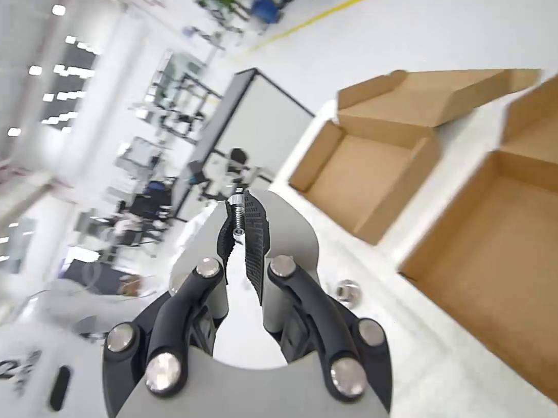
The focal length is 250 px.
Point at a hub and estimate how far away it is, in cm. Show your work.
Location: (348, 290)
Opposite edges: (336, 284), (360, 301)
Size in the image = √((360 − 336)² + (301 − 284)²) = 29 px
Real size ≈ 5.3 cm
Distance = focal length × real size ÷ size in the image = 250 × 5.3 ÷ 29 = 45.7 cm
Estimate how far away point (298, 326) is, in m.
0.08
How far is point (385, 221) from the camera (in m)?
0.46
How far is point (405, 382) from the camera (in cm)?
34.3
